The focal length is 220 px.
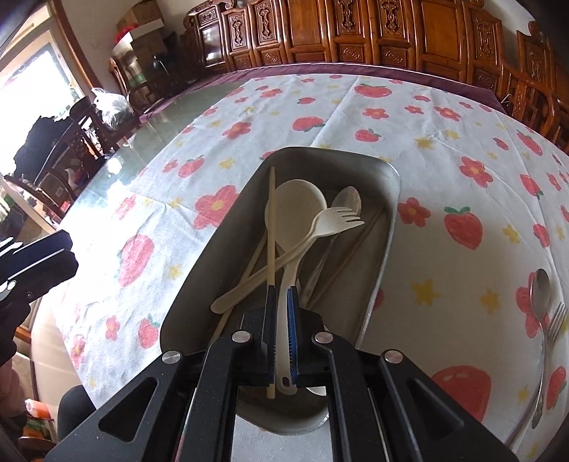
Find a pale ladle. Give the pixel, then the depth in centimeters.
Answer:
[299,208], 18.7 centimeters

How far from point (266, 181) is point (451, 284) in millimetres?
193

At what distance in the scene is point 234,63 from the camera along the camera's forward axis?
1160 millimetres

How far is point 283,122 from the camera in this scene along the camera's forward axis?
348 mm

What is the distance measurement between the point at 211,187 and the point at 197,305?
17.7cm

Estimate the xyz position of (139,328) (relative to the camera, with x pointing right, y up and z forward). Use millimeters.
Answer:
(-157, -105, 188)

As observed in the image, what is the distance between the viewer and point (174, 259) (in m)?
0.230

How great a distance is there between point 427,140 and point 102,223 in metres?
0.574

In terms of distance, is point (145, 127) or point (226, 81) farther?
point (226, 81)

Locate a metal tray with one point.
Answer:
(386, 226)

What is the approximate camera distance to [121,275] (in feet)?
0.778

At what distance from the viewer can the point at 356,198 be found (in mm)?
200

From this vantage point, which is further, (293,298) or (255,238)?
(255,238)

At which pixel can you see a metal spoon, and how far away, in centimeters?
(346,201), 20.2 centimeters

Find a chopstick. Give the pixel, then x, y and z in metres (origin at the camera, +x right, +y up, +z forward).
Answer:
(271, 226), at (-0.011, 0.004, 0.190)

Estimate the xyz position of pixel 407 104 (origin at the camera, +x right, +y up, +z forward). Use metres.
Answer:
(0.228, 0.238, 0.321)

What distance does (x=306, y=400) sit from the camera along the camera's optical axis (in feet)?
0.417

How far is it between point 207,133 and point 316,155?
0.298m

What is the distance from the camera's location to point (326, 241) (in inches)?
7.85

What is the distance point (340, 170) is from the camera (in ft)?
0.654

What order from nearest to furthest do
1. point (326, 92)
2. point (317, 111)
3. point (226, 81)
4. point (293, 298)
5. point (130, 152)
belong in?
1. point (293, 298)
2. point (317, 111)
3. point (326, 92)
4. point (130, 152)
5. point (226, 81)

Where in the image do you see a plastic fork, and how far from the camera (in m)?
[334, 221], 0.170 m
